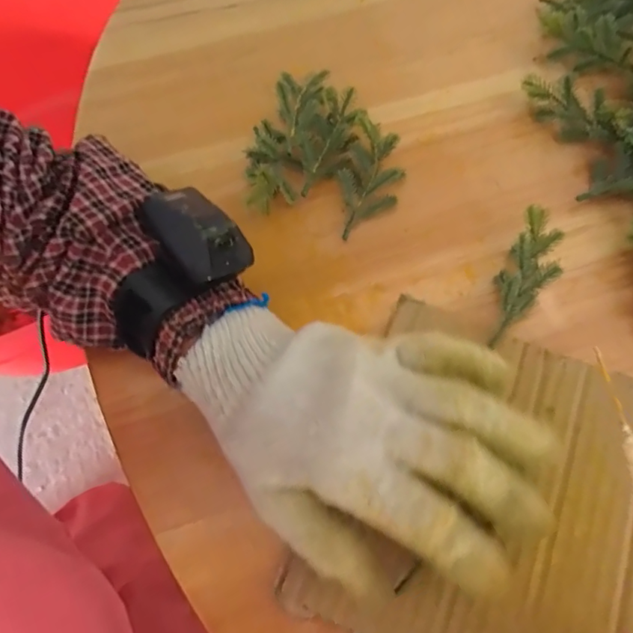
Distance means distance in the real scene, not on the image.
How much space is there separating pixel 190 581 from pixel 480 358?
183mm

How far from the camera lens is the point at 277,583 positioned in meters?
0.249

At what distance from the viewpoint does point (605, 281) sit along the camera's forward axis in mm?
292

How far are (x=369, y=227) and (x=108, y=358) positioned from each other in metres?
0.182

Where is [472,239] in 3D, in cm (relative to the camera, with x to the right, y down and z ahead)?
(10.5, -5.2, 31.5)

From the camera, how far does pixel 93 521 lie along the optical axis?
1.343 feet

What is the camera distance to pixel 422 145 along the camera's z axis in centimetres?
34.9

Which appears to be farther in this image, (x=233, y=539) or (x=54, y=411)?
(x=54, y=411)

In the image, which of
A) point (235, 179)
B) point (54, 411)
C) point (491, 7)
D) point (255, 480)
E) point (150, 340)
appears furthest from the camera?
point (54, 411)

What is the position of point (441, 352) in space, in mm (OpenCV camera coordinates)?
(58, 16, 222)

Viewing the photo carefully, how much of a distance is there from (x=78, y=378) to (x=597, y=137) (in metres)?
1.116

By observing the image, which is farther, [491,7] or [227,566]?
[491,7]

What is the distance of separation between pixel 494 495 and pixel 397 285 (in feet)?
0.475

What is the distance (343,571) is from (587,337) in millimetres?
191

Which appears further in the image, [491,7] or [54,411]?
[54,411]

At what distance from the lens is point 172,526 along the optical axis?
27.2cm

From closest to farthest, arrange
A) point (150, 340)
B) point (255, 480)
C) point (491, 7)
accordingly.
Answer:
1. point (255, 480)
2. point (150, 340)
3. point (491, 7)

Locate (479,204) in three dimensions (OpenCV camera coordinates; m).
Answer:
(0.114, -0.078, 0.325)

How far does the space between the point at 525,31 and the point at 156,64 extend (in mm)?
320

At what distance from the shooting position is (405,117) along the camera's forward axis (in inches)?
14.16

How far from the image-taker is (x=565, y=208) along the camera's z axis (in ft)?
1.031

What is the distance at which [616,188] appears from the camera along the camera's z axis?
11.75 inches

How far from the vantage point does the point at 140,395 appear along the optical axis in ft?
1.001
